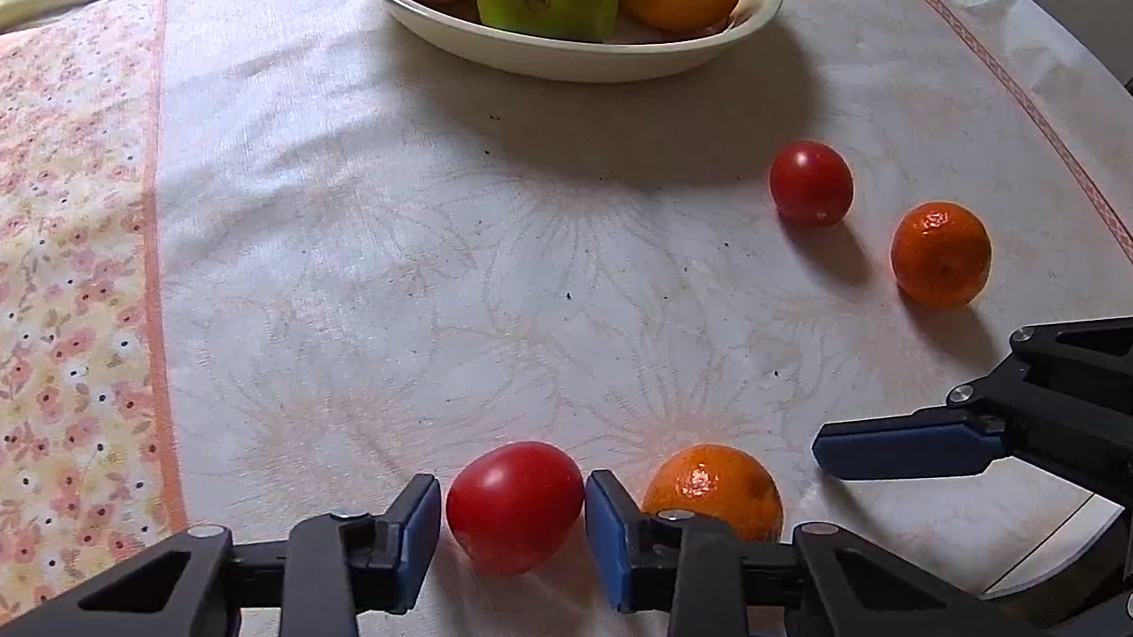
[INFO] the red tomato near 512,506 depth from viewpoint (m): 0.150
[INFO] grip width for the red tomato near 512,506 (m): 0.034
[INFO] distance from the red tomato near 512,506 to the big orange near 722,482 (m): 0.050
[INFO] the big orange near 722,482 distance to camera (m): 0.149
